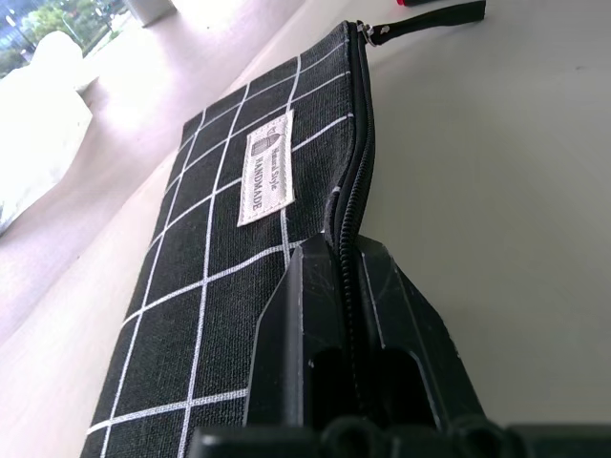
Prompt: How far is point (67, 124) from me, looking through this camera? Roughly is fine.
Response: 12 in.

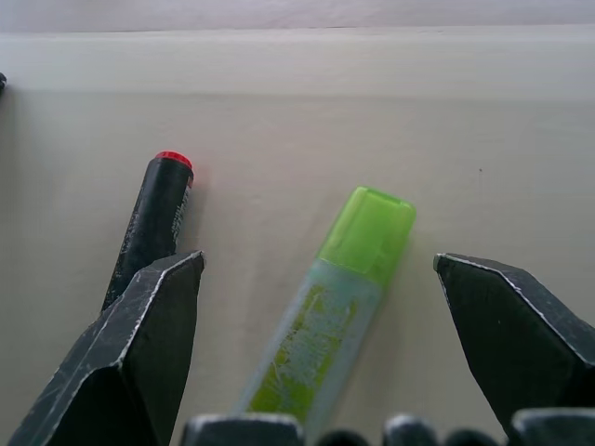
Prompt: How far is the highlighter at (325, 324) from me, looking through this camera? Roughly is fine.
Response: 4 in.

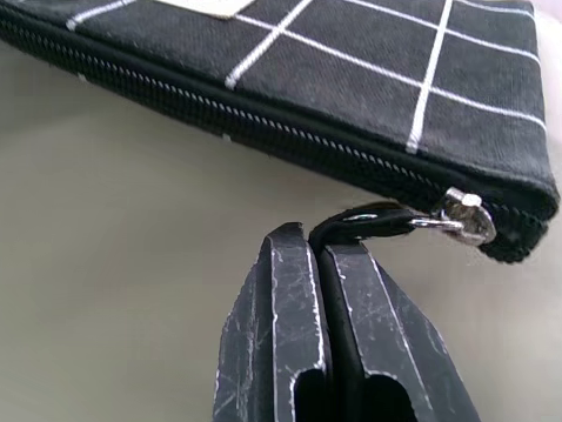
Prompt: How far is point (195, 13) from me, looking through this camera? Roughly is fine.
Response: 5 in.

